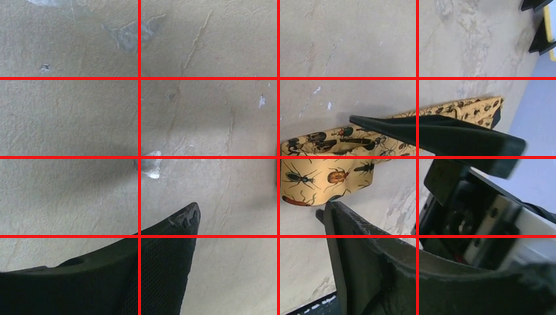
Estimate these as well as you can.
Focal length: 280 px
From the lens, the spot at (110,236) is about 6.5 inches away.
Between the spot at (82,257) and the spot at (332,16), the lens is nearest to the spot at (82,257).
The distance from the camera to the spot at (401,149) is 12.8 inches.
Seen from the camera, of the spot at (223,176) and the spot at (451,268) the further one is the spot at (223,176).
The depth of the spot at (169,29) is 5.8 inches.
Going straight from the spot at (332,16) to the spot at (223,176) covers 5.7 inches.
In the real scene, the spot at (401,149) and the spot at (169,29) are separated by 10.7 inches, point to point.
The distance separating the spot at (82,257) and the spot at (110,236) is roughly 3.9 inches.
